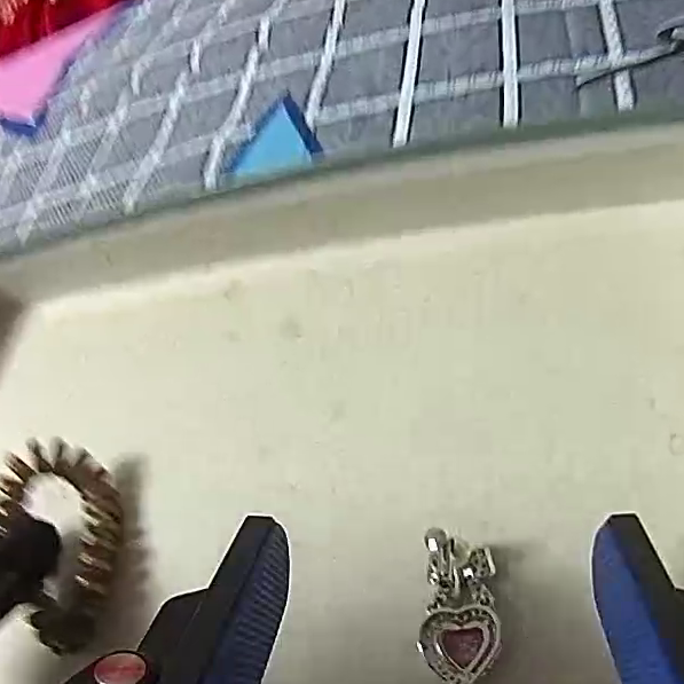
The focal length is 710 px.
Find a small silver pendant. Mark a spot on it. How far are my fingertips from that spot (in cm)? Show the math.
Where the fingertips would meet: pixel (443, 552), depth: about 12.9 cm
Small silver pendant: pixel (458, 637), depth: about 14.2 cm
Forward = object depth - fingertip depth = 14.2 - 12.9 = 1.3 cm
Right of the fingertips: about 0.3 cm
Down from the fingertips: about 2.3 cm
Total distance = sqrt(forward^2 + right^2 + down^2) = sqrt(1.3^2 + 0.3^2 + 2.3^2) = 2.7 cm
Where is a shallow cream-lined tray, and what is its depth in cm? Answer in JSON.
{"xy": [523, 343], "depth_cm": 18.0}
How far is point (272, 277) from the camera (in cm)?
21.8
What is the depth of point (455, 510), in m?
0.162
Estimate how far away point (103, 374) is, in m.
0.221
